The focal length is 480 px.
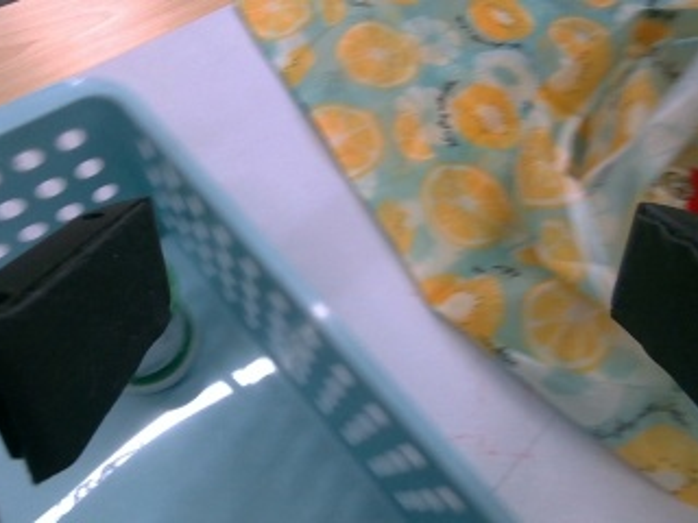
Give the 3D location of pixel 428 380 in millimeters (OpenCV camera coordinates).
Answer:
(36, 53, 212)

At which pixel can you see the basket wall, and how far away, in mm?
[332, 360], 141 mm

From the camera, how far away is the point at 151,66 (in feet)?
0.89

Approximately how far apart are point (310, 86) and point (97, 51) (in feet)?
0.47

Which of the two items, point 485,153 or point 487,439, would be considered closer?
point 487,439

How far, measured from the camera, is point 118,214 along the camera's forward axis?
0.08 m

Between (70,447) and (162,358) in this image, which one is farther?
(162,358)

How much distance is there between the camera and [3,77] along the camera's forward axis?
0.28m

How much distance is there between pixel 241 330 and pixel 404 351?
0.07 metres

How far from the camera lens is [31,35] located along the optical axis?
0.30m

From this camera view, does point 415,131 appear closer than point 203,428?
No

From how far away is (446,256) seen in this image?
0.23 meters

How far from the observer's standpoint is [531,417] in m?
0.21

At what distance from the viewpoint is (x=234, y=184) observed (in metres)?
0.24

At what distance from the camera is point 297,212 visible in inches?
9.53

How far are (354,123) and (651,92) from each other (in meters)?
0.14

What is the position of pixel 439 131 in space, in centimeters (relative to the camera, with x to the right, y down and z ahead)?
(5.2, -7.5, 27.2)

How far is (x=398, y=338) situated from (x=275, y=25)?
0.670 ft
